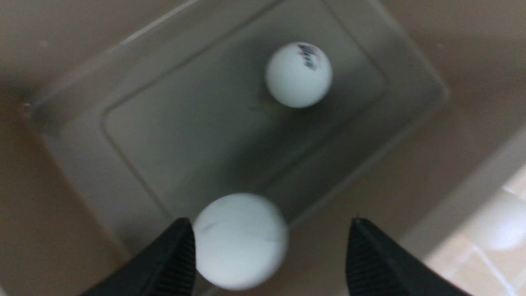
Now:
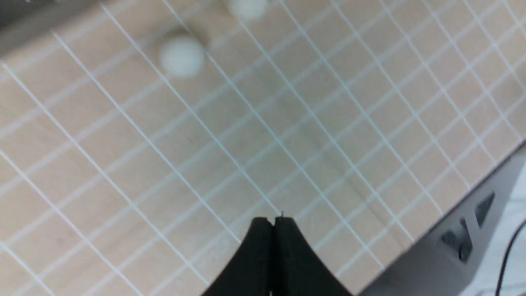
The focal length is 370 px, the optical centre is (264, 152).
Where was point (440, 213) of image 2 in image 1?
out of view
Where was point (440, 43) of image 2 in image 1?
out of view
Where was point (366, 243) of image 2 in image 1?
out of view
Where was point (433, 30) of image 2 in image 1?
out of view
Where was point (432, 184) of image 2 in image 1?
out of view
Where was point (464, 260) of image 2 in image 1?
out of view
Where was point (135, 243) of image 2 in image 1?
out of view
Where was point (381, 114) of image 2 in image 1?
out of view
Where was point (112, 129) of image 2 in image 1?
out of view
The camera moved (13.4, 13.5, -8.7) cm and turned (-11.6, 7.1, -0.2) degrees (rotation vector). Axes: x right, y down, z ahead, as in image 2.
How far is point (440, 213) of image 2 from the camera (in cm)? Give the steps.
In image 1: out of view, so can't triangulate
Estimated depth ≈ 42.7 cm
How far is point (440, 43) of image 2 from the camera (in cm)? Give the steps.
In image 1: out of view, so can't triangulate
Estimated depth ≈ 43.6 cm
